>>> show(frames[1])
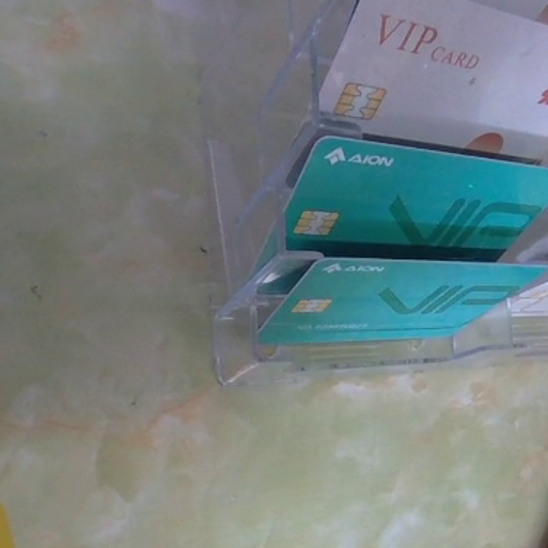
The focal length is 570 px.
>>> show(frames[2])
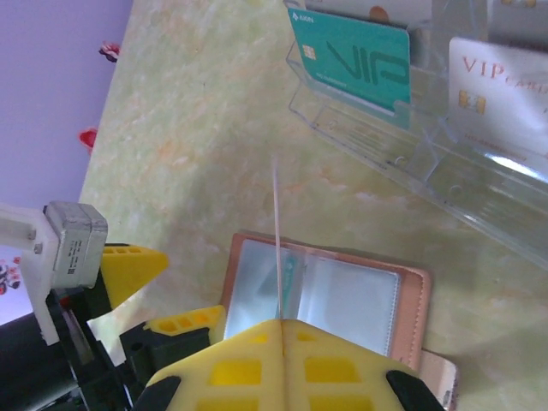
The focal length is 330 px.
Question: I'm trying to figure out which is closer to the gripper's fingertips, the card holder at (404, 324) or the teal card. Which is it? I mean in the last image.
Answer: the card holder

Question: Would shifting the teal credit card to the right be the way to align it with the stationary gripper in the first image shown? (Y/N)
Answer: N

